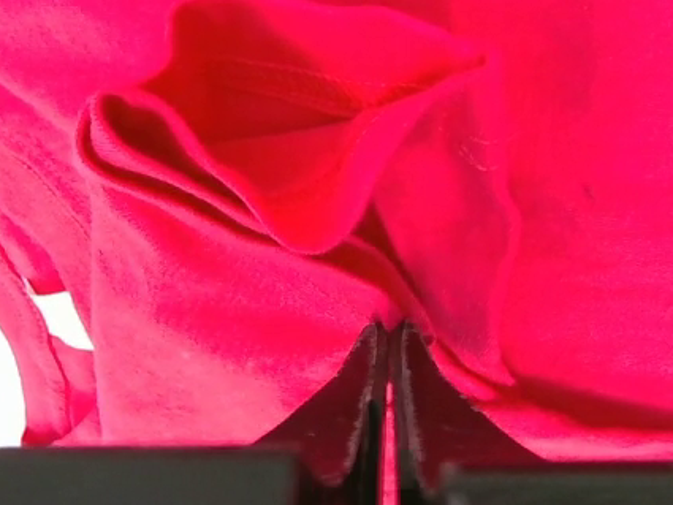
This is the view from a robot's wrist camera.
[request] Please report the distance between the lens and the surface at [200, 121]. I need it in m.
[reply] Roughly 0.138 m.
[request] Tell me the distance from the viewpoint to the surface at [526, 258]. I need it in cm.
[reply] Roughly 12.8 cm.
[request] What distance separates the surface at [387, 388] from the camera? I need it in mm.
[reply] Roughly 107 mm.
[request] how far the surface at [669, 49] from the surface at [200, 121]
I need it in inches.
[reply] Roughly 3.7 in.
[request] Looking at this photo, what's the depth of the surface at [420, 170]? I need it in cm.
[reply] Roughly 12.7 cm.
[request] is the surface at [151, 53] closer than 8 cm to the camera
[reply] No.
